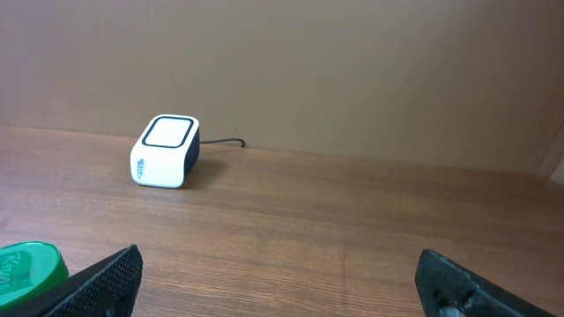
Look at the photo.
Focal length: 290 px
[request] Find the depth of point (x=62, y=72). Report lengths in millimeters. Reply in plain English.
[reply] Seen from the camera, point (x=62, y=72) lies at a depth of 607 millimeters.
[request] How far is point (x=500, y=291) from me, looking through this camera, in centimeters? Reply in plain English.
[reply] Point (x=500, y=291) is at a depth of 6.6 centimeters.
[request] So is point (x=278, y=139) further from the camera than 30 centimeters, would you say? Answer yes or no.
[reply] yes
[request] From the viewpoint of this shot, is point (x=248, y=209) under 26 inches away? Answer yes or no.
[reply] yes
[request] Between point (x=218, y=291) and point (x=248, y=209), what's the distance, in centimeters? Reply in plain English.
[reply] The distance separating point (x=218, y=291) and point (x=248, y=209) is roughly 15.2 centimeters.
